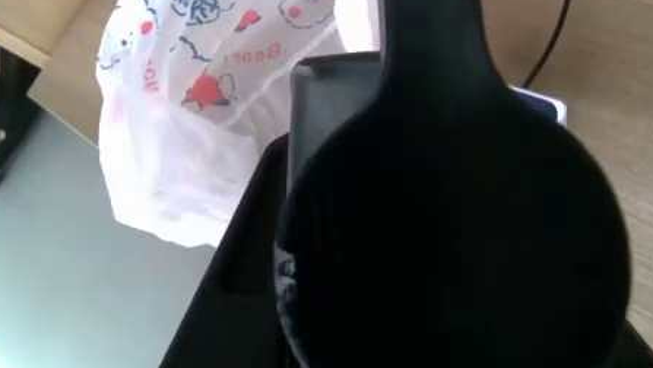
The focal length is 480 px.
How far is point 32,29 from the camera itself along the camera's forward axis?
67.0 cm

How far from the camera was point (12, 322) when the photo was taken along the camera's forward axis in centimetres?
156.8

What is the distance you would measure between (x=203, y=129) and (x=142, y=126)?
66 millimetres

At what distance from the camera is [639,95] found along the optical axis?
365 millimetres

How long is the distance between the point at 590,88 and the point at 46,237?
173.2 centimetres

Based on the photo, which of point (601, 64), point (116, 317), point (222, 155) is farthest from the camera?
point (116, 317)

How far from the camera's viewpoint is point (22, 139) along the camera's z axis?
5.777ft

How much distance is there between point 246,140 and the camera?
48.7 centimetres

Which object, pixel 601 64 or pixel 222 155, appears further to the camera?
pixel 222 155

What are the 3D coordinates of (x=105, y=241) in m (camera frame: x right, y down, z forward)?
(-0.702, 0.182, 1.528)

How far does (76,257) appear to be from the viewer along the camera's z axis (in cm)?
154.9

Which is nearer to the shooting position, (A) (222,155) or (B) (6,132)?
(A) (222,155)

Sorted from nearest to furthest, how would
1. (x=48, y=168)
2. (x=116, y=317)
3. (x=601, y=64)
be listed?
(x=601, y=64) < (x=116, y=317) < (x=48, y=168)

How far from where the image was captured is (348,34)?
1.152ft

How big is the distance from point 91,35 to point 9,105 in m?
1.27

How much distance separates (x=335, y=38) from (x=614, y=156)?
0.924 ft

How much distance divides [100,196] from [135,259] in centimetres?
28.5

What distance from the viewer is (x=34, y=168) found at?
69.52 inches

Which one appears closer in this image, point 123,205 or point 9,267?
point 123,205

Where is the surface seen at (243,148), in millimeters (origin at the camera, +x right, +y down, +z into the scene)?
(-83, -37, 481)

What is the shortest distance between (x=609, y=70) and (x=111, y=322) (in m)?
1.44

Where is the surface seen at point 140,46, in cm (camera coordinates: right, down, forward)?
(-15.2, -11.4, 39.0)

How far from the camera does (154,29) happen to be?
1.292 ft
